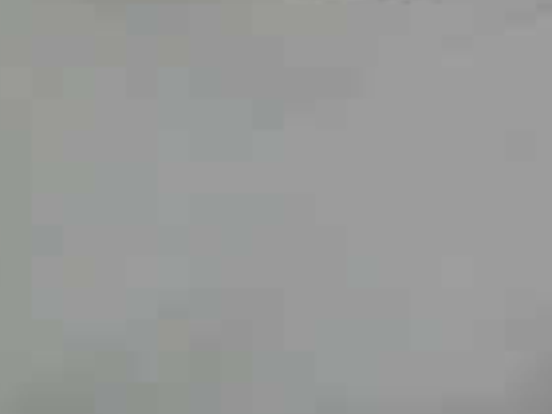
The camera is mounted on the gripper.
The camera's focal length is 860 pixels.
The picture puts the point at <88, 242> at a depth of 0.208 meters.
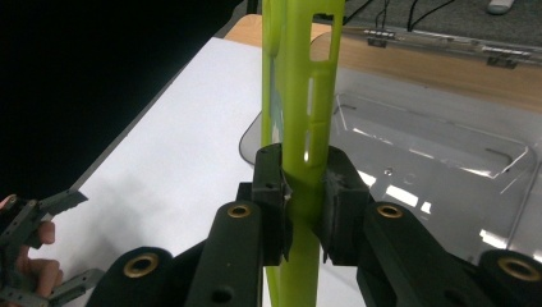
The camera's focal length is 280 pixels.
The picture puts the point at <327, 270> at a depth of 0.275 meters.
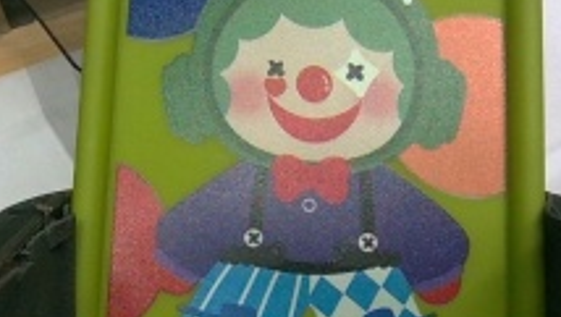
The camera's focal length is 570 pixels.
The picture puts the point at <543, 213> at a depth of 0.086 meters.
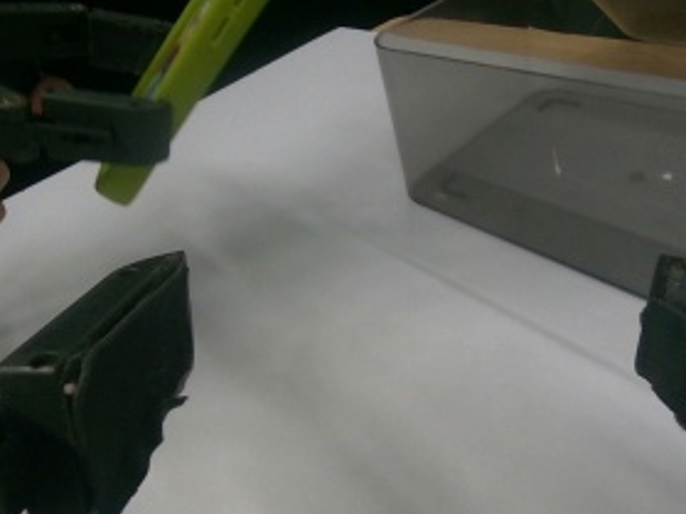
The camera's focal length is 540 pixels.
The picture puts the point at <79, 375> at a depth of 0.063 meters.
